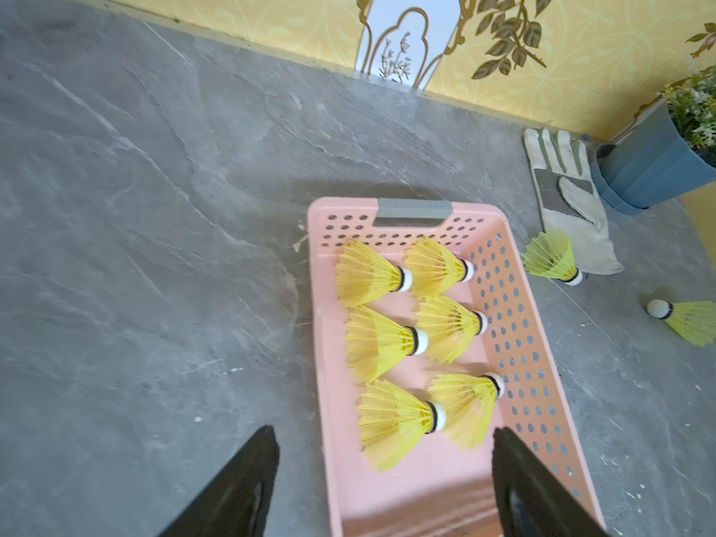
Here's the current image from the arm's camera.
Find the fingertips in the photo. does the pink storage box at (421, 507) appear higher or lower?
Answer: Lower
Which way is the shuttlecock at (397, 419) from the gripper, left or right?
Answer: Right
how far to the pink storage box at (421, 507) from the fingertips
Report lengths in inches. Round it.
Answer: 10 inches
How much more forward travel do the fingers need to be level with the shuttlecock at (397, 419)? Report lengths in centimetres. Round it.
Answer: 11 centimetres
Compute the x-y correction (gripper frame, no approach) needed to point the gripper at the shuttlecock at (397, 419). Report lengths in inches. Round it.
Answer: Right by 1 inch, down by 5 inches
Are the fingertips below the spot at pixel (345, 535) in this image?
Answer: No
